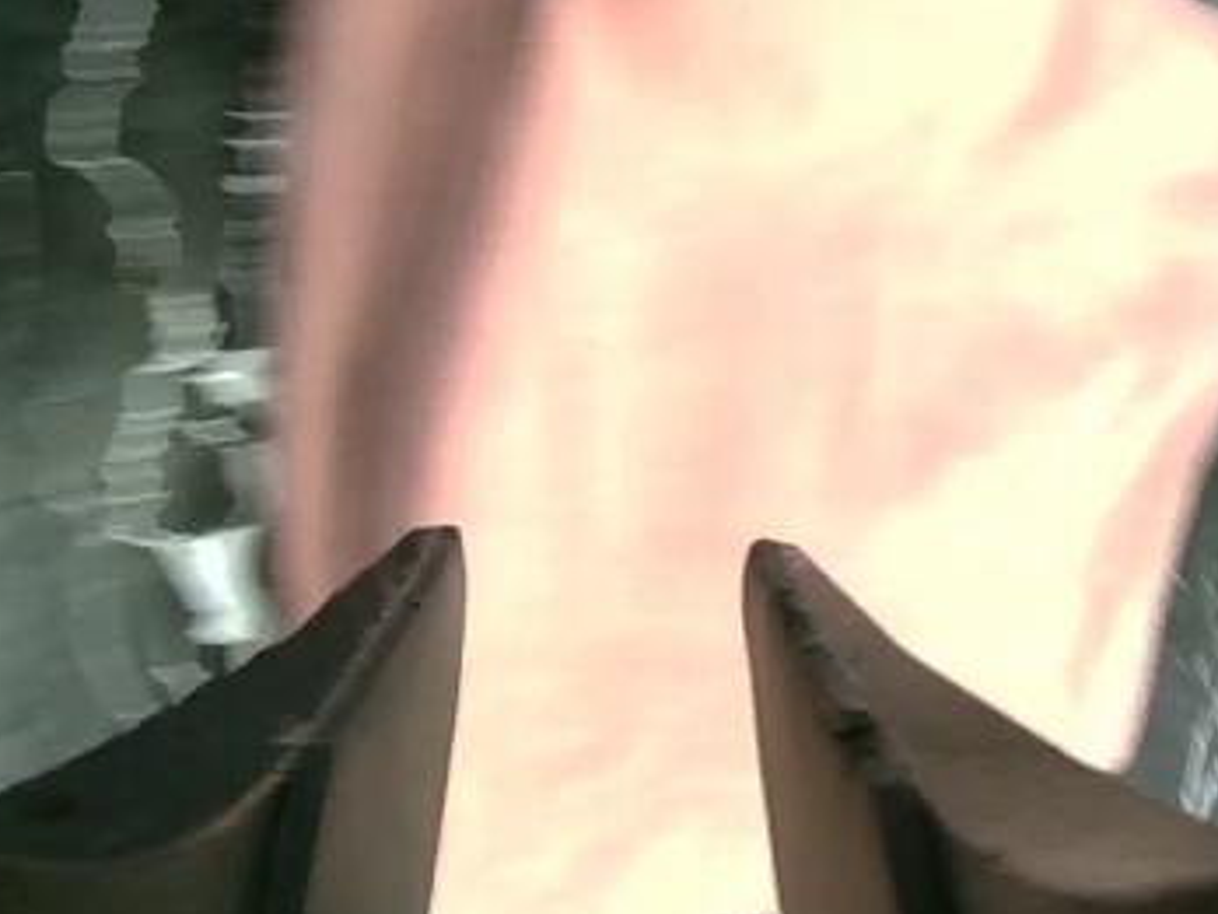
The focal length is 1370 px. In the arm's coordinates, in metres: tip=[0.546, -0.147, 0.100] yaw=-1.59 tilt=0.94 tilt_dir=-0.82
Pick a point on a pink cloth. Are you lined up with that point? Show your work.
Pink cloth: pixel (768, 183)
Spot straight below the gripper: (223, 412)
Error right in the image ≈ 0.081 m
Error up in the image ≈ 0.032 m
Image right, in the arm's axes = (cos(yaw), sin(yaw)) = (cos(-1.59), sin(-1.59)) = (-0.019, -1.000)
Image up, in the arm's axes = (-sin(yaw), cos(yaw)) = (1.000, -0.019)
Move = error right × image right + error up × image up = 0.081 × (-0.019, -1.000) + 0.032 × (1.000, -0.019) = (0.030, -0.082) m
Target = tip + move = (0.546, -0.147) + (0.030, -0.082) = (0.576, -0.229) m
Distance to move = √(0.030² + (-0.082)²) = 0.087 m
Lined up (within 0.02 m)? 0.087 ≥ 0.02, so no
